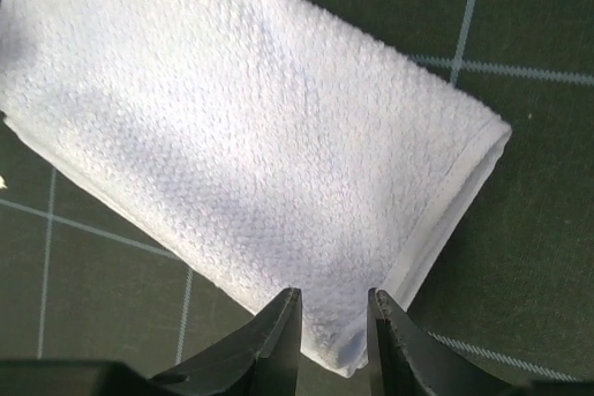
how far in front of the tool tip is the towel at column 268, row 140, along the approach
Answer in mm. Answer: 74
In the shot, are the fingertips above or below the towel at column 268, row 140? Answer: below
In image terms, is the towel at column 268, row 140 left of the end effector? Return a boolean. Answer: true
